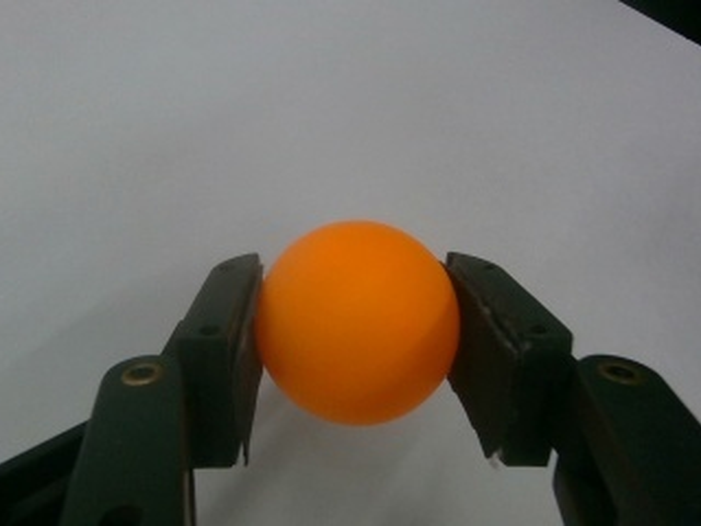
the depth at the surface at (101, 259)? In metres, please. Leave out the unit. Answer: 0.14
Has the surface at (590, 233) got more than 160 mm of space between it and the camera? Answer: yes
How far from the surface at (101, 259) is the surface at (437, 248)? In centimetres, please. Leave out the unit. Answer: 12
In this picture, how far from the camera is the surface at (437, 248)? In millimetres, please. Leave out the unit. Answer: 180
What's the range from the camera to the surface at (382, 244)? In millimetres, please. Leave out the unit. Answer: 82
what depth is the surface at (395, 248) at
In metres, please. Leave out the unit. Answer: 0.08
